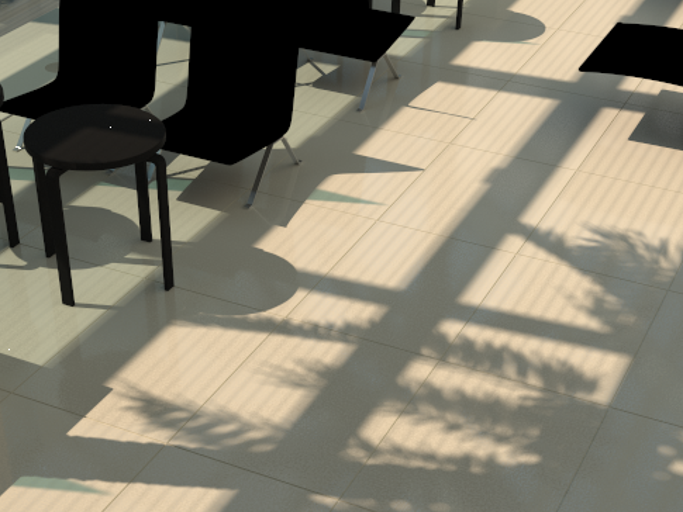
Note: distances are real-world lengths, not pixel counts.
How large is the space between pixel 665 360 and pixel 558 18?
4.65m

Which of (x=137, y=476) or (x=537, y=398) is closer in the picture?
(x=137, y=476)

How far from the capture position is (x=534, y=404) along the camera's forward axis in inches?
218

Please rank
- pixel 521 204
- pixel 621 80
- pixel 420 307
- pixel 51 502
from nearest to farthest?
pixel 51 502, pixel 420 307, pixel 521 204, pixel 621 80

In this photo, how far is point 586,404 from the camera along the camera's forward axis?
555cm

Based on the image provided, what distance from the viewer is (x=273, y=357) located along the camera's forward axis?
581 cm

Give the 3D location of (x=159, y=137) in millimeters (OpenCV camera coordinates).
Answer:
(-877, -561, 6059)

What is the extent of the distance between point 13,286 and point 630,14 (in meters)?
5.77

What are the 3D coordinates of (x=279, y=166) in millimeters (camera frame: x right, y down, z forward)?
(-376, -525, 7582)

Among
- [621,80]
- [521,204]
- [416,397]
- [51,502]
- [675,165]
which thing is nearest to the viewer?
[51,502]

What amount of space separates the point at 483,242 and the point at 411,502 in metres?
2.23

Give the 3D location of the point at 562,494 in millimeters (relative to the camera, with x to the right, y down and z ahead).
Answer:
(914, 981, 5003)

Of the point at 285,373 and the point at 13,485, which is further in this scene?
the point at 285,373

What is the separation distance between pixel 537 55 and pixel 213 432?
4925 mm

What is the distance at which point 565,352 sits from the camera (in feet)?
19.4

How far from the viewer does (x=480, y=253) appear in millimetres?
6724

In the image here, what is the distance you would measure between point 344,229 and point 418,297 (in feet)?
2.59

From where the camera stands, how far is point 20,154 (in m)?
7.65

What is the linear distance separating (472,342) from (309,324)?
31.7 inches

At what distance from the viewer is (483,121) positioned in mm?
8225

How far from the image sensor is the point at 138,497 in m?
4.91

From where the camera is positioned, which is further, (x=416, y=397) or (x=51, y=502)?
(x=416, y=397)

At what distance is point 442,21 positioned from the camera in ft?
32.2
